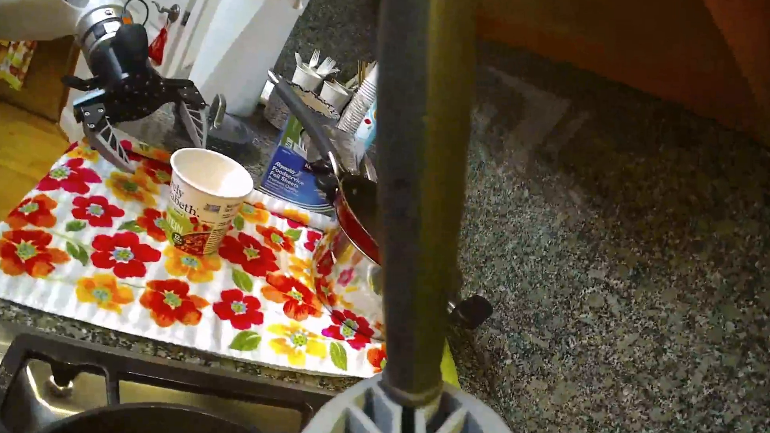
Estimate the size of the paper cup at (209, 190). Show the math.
Real size ≈ 12.0 cm
Edges: (204, 254), (213, 151)
Size in pixels = √((213 - 204)² + (254 - 151)²) = 103 px
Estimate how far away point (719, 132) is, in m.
0.390
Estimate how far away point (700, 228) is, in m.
0.386
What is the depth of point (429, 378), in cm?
9.3
